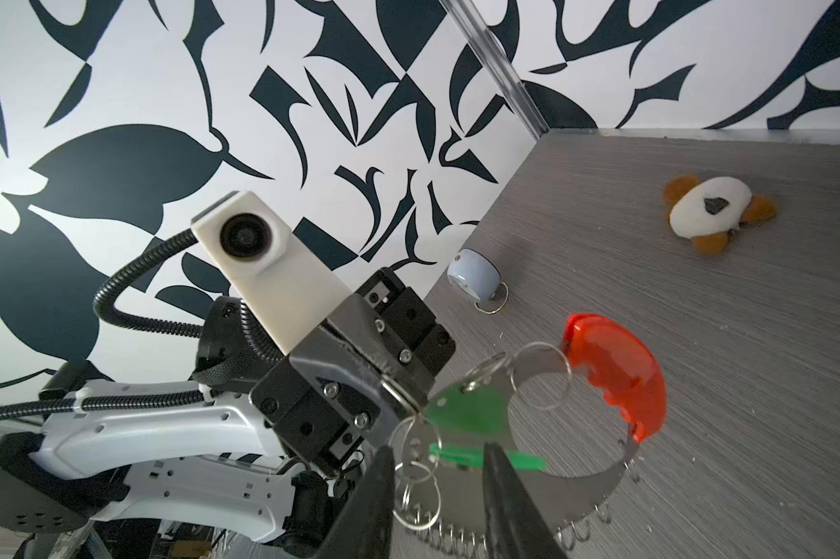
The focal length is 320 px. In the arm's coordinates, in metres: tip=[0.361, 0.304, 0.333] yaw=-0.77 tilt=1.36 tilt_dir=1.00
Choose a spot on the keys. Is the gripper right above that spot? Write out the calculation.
Keys: at (487, 458)
Going straight down, the gripper lands at: (465, 471)
Gap right in the picture ≈ 0.017 m
Gap up in the picture ≈ -0.003 m
Picture right, in the arm's axes = (cos(yaw), sin(yaw)) = (cos(-0.77), sin(-0.77)) = (0.718, -0.696)
Picture up, in the arm's axes = (-sin(yaw), cos(yaw)) = (0.696, 0.718)
Move = gap right × picture right + gap up × picture up = 0.017 × (0.718, -0.696) + (-0.003) × (0.696, 0.718) = (0.010, -0.014) m
New position = tip + move = (0.361, 0.304) + (0.010, -0.014) = (0.371, 0.290) m
Distance to move = √(0.010² + (-0.014)²) = 0.017 m
Lined up (within 0.02 m)? 0.017 < 0.02, so yes
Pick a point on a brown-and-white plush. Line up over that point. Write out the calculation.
Brown-and-white plush: at (712, 213)
Going straight down, the gripper lands at: (465, 471)
Gap right in the picture ≈ 0.164 m
Gap up in the picture ≈ 0.262 m
Picture right, in the arm's axes = (cos(yaw), sin(yaw)) = (cos(-0.77), sin(-0.77)) = (0.718, -0.696)
Picture up, in the arm's axes = (-sin(yaw), cos(yaw)) = (0.696, 0.718)
Move = gap right × picture right + gap up × picture up = 0.164 × (0.718, -0.696) + 0.262 × (0.696, 0.718) = (0.300, 0.074) m
New position = tip + move = (0.361, 0.304) + (0.300, 0.074) = (0.661, 0.378) m
Distance to move = √(0.300² + 0.074²) = 0.309 m
Lined up to begin with (within 0.02 m)? 0.309 ≥ 0.02, so no
